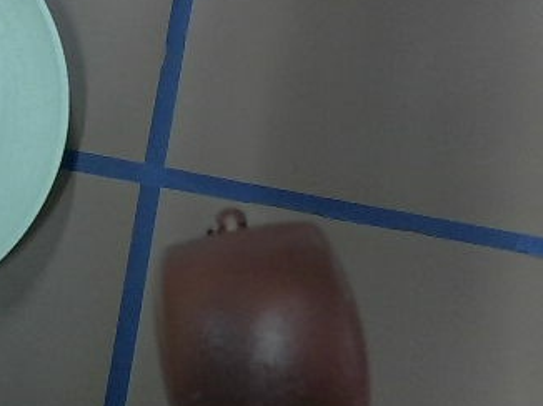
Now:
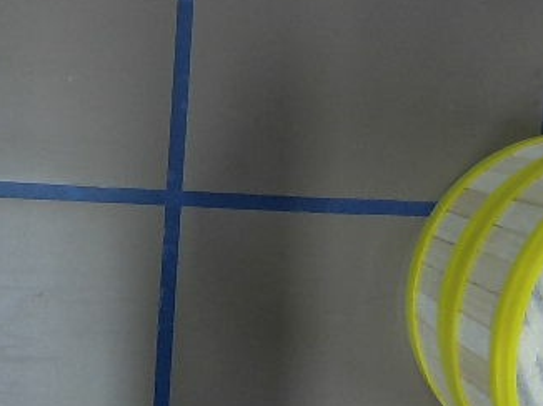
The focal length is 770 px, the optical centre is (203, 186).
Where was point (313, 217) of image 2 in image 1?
out of view
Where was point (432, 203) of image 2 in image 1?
out of view
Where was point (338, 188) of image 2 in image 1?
out of view
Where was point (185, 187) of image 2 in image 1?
out of view
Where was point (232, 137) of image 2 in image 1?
out of view
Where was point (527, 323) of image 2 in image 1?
out of view
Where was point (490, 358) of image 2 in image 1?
out of view
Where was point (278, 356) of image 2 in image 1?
out of view
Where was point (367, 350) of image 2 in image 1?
out of view
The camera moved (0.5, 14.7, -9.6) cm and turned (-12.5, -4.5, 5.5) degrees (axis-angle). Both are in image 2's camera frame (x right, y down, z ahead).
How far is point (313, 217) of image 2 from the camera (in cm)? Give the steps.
Same point in image 1: out of view, so can't triangulate
Estimated depth ~ 49.2 cm
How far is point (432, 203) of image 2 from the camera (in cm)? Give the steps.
Same point in image 1: out of view, so can't triangulate
Estimated depth ~ 49.8 cm
